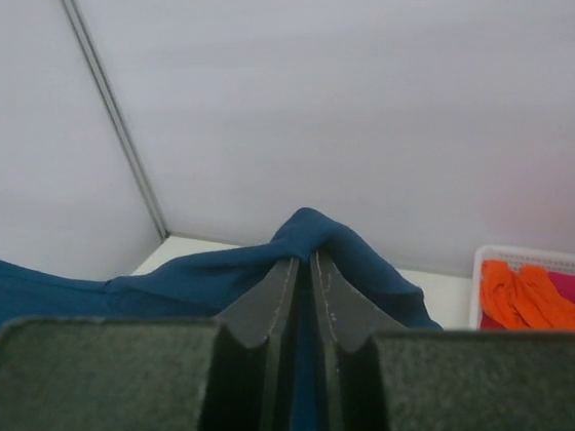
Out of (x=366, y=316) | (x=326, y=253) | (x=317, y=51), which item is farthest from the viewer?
(x=317, y=51)

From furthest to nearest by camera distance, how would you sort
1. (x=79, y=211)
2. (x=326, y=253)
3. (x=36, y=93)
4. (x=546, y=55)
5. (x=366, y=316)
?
(x=79, y=211) > (x=36, y=93) > (x=546, y=55) > (x=326, y=253) > (x=366, y=316)

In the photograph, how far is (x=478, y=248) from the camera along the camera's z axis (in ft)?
2.84

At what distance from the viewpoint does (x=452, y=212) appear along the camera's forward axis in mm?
888

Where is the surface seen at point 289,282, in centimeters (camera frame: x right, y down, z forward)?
(0.1, 1.8, 10.6)

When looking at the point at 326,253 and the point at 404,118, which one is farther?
the point at 404,118

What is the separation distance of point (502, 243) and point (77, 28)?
1146mm

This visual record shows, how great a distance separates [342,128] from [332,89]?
0.293 ft

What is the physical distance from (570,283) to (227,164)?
83.4 cm

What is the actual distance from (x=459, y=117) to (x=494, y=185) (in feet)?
0.55

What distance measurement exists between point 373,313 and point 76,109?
1.15 metres

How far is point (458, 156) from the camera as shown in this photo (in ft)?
2.66

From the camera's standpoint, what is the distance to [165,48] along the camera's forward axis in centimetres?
95.6

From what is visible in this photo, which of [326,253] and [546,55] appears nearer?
[326,253]

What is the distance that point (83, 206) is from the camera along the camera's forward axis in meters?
1.10

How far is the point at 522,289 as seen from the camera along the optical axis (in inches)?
30.43

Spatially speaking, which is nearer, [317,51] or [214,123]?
[317,51]

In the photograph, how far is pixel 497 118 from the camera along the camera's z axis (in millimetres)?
739

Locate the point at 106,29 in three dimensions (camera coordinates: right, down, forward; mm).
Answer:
(-447, -460, 996)

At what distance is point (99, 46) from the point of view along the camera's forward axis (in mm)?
1036

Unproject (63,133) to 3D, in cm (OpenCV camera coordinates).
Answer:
(-56.1, -20.5, 101.9)

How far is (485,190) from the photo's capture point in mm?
828

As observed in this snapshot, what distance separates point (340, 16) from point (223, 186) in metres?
0.56
